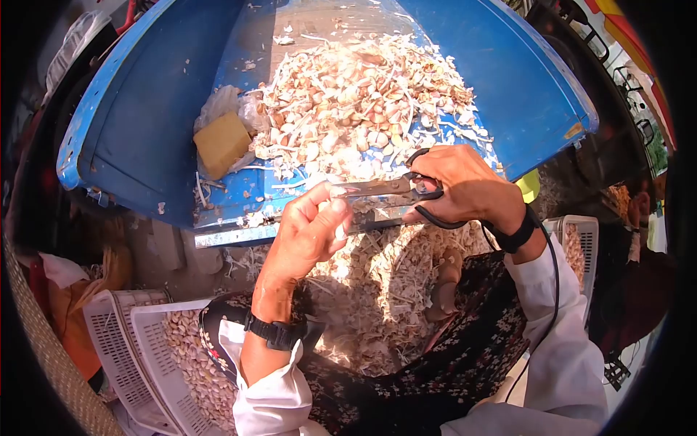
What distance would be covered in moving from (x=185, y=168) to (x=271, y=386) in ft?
1.126

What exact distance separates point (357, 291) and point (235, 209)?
0.371 m

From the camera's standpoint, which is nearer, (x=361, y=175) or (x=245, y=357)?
(x=245, y=357)

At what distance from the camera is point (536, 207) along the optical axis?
0.753 metres

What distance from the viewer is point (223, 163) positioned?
315 millimetres

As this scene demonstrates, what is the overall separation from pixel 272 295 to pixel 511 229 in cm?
27.5

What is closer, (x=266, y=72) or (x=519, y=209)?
(x=519, y=209)

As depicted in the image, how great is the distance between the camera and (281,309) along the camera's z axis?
0.231 meters

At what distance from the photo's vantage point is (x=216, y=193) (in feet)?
1.074

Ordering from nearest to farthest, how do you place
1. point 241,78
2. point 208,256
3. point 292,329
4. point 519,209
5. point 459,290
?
1. point 519,209
2. point 292,329
3. point 241,78
4. point 459,290
5. point 208,256

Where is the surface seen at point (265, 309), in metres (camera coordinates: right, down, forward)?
(-0.087, 0.114, 0.221)

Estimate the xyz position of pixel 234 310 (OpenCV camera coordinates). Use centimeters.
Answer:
(-15.5, 14.7, 26.8)

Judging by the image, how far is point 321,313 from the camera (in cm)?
59.8

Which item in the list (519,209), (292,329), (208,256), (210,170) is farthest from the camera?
(208,256)

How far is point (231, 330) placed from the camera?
23.6 cm

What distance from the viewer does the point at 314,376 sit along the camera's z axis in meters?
0.272

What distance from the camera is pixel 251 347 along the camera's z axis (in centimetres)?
20.9

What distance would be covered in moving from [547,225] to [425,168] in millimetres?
633

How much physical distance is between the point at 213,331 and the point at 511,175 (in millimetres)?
565

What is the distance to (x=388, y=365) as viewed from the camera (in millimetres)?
618

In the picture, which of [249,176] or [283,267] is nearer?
[283,267]

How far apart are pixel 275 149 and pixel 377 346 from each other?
593 millimetres

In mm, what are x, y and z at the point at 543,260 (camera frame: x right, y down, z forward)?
(232, 61, 173)
